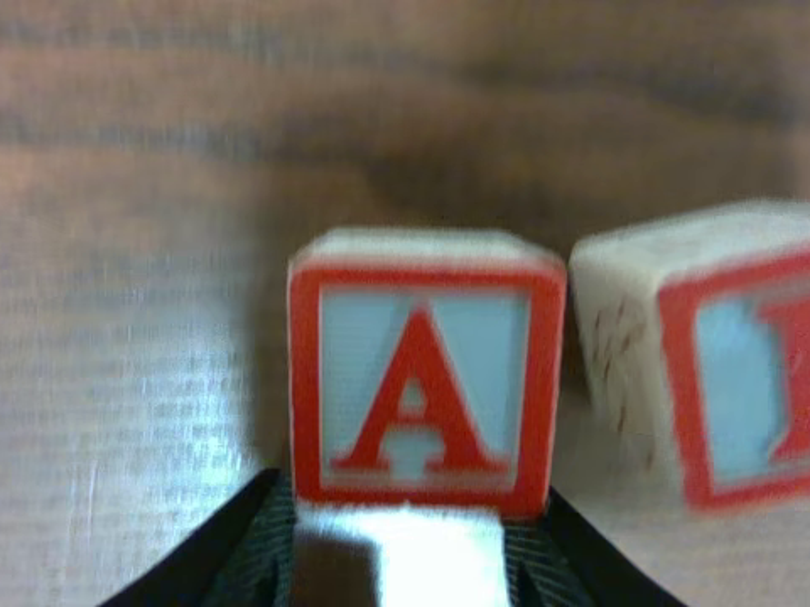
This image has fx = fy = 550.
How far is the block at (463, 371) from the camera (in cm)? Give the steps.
True span ≈ 2.9 cm
Edge pixels: (290, 360), (558, 377)
Span in the image = √((558 - 290)² + (377 - 360)²) = 269 px
Depth = focal length × true span / span in the image = 550 × 2.9 / 269 = 5.9 cm
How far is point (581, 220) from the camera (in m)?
0.086
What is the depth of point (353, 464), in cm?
6.3
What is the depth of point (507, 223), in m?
0.086
